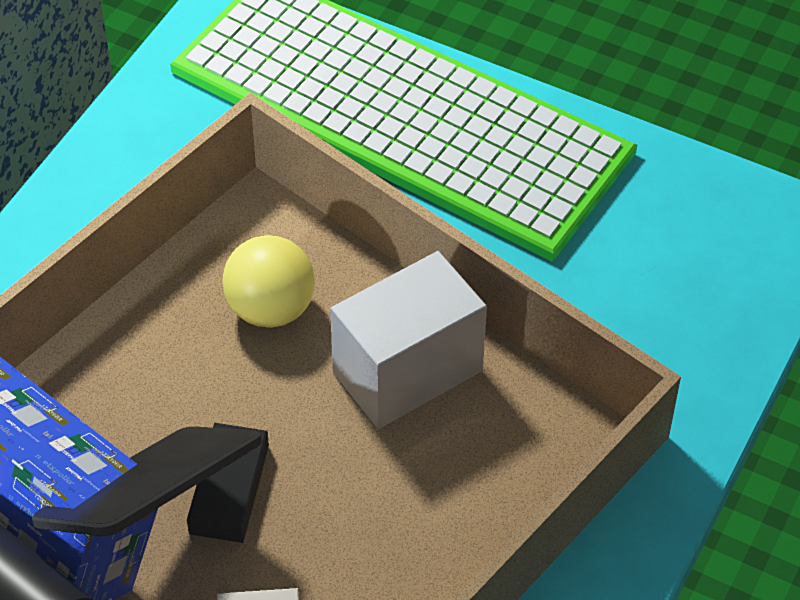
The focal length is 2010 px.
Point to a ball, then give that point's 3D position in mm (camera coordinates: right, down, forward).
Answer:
(268, 281), at (-93, -13, 1427)

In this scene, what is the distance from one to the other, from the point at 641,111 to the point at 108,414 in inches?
55.96

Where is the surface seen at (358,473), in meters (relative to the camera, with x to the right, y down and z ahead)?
(-0.029, 0.121, 1.400)

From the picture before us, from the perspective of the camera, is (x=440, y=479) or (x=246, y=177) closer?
(x=440, y=479)

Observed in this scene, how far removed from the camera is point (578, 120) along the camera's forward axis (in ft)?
5.203

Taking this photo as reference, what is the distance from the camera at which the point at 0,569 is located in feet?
4.039

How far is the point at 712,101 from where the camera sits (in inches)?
106.92

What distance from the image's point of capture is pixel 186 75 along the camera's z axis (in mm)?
1622

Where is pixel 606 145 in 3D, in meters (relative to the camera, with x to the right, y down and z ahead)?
(0.161, -0.120, 1.566)

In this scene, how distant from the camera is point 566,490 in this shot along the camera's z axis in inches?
51.49

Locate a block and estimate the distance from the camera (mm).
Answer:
[228, 495], 1364 mm

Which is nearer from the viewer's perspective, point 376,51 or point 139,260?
point 139,260

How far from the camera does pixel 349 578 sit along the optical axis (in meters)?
1.350

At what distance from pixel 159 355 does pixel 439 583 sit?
27.5 centimetres

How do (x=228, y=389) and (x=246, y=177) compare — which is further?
(x=246, y=177)

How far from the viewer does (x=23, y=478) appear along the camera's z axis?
1272 millimetres

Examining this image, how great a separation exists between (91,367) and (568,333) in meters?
0.344

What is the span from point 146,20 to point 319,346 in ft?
4.705

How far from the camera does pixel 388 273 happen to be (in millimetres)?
1507
